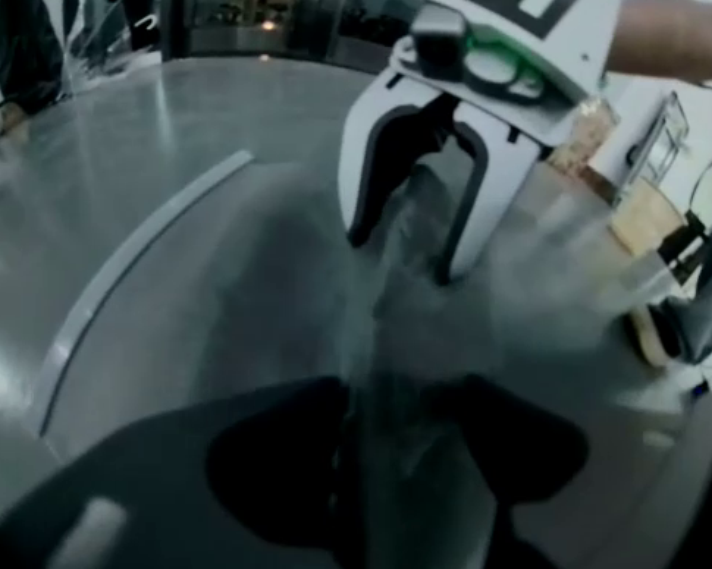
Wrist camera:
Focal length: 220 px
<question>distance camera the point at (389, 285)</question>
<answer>122 mm</answer>
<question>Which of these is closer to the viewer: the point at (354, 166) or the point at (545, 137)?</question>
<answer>the point at (545, 137)</answer>
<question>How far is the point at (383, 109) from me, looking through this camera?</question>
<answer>96 mm</answer>
